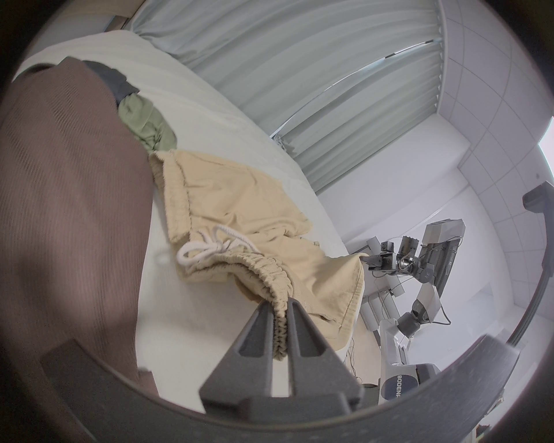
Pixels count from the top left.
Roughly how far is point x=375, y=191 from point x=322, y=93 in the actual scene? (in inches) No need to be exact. ~65 inches.
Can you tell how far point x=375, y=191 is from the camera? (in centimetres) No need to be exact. ~202 centimetres.
